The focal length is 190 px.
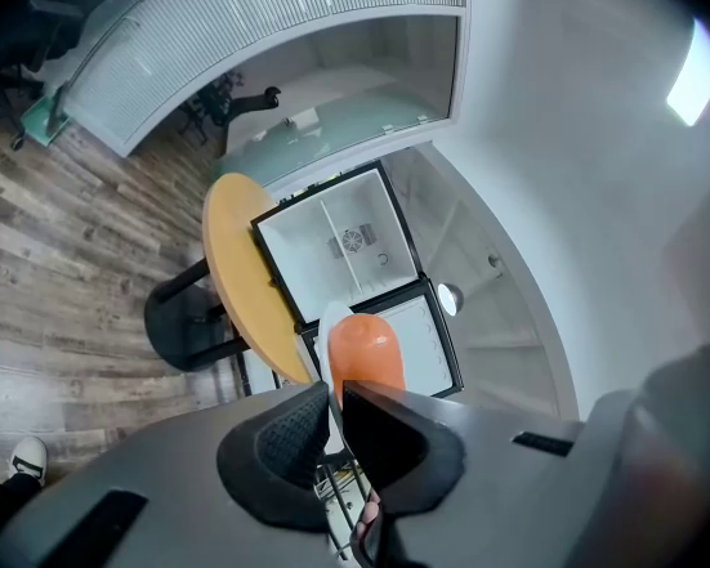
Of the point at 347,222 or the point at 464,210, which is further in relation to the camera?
the point at 464,210

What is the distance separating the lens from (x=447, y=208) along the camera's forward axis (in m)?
3.004

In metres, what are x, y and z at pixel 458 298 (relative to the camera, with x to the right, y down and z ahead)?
(1.535, 0.207, 2.756)

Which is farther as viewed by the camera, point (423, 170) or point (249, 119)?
point (423, 170)

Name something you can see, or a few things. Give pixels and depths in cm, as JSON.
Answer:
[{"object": "orange food", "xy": [365, 352], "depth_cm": 11.2}]

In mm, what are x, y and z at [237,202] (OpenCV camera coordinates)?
(-398, -283, 570)

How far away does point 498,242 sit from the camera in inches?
54.78

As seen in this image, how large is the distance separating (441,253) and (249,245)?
148.33 inches

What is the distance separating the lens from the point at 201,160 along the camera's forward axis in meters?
1.502

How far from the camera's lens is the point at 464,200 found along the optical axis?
1567 mm

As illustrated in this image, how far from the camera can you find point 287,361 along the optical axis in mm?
520

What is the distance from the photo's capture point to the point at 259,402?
0.072m

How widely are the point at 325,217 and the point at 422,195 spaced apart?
3148 mm

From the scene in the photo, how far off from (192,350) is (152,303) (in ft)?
1.125

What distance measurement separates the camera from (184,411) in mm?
630

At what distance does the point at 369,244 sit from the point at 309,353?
1.625ft

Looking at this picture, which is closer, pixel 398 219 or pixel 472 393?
pixel 398 219

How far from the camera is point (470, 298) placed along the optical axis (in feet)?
11.546
